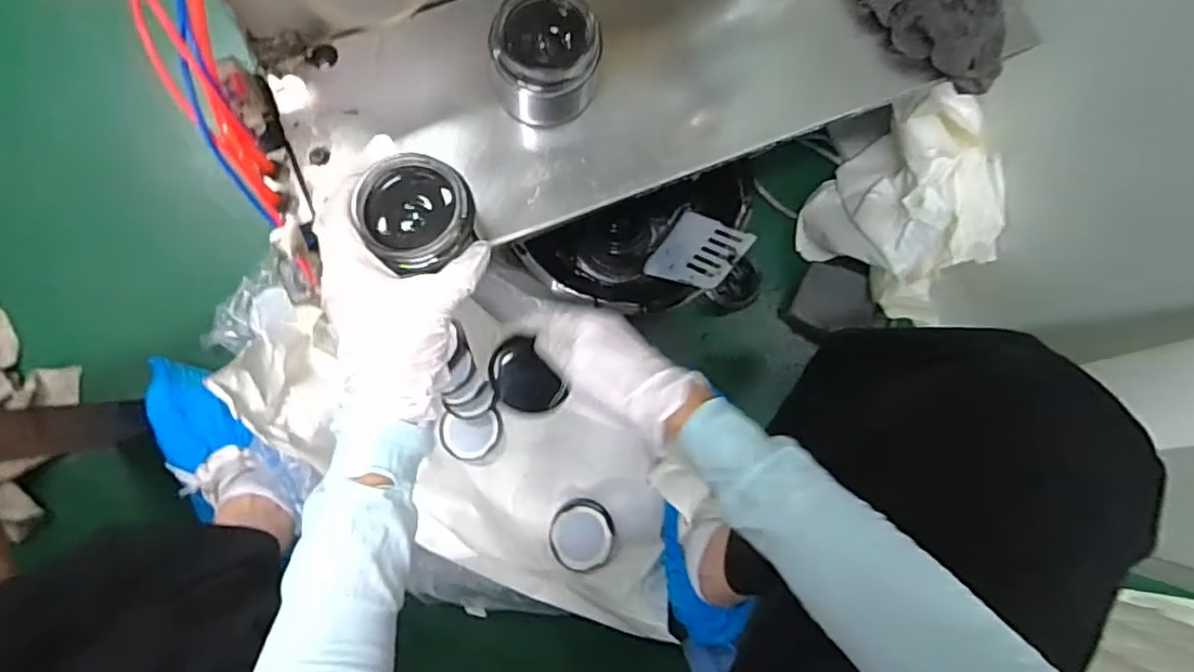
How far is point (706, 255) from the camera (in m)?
0.699
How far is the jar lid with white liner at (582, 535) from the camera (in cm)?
69.5
